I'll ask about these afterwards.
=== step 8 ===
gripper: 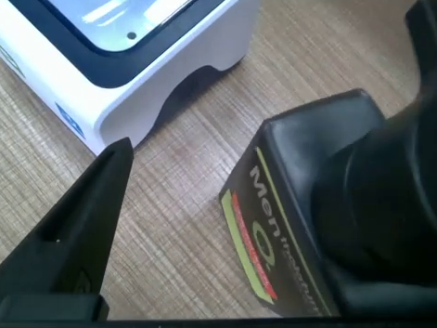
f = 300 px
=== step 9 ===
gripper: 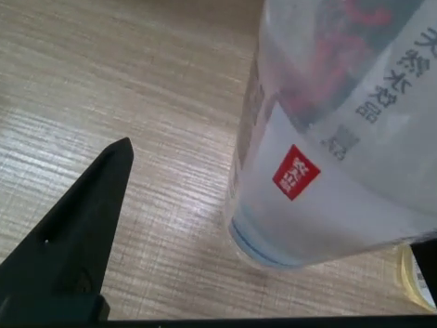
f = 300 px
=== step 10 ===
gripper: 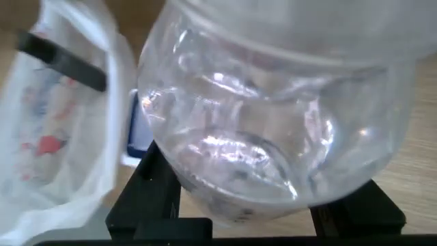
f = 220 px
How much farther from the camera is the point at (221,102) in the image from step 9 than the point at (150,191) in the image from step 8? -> 49 mm.
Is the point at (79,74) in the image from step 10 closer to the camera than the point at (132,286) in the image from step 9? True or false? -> False.
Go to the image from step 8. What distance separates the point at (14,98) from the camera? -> 169 mm.
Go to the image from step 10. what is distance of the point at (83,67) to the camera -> 333 mm.
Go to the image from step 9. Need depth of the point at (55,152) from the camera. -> 185 mm.
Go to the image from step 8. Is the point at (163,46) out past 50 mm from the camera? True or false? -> True.
